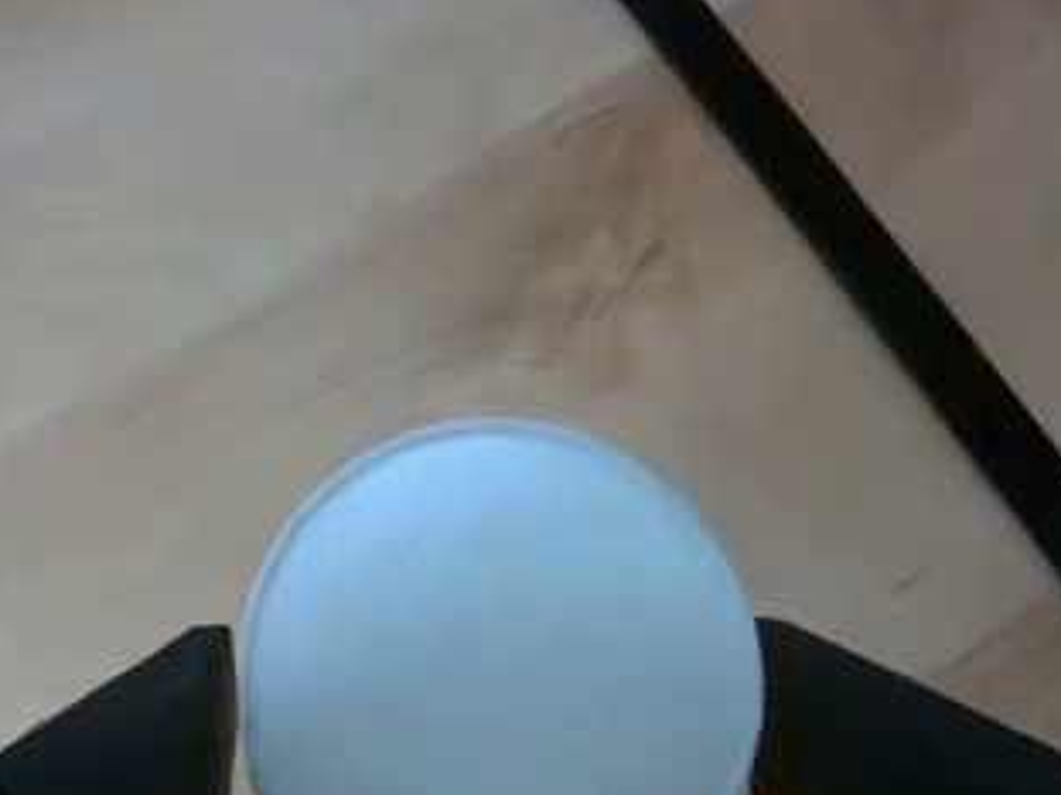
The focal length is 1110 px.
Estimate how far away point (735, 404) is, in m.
0.172
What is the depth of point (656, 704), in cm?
9.2
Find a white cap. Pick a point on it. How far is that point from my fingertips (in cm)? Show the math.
Where the fingertips would meet: at (485, 675), depth ≈ 11.0 cm
White cap: at (503, 694), depth ≈ 9.4 cm
Forward = object depth - fingertip depth = 9.4 - 11.0 = -1.6 cm
Right of the fingertips ≈ 0.0 cm
Down from the fingertips ≈ -0.1 cm
Straight-line distance = √(forward² + right² + down²) = √((-1.6)² + 0.0² + (-0.1)²) = 1.6 cm
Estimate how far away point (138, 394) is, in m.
0.174
